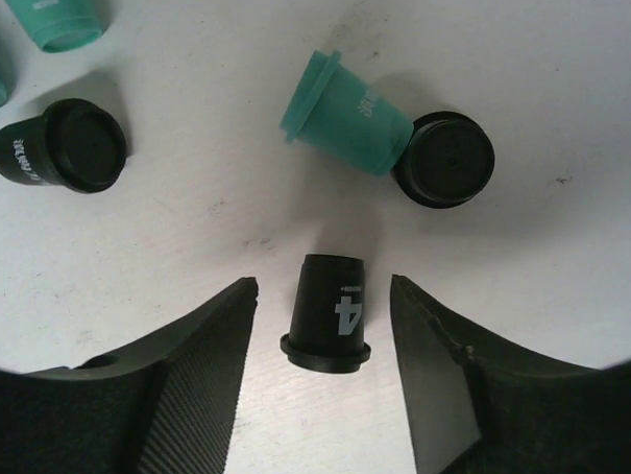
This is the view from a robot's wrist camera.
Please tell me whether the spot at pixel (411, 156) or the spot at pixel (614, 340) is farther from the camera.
The spot at pixel (614, 340) is further away.
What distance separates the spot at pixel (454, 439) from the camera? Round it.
I'd estimate 8 centimetres.
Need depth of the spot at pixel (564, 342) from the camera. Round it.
Close to 17 centimetres.
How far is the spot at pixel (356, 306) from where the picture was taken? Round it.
16 centimetres, roughly.
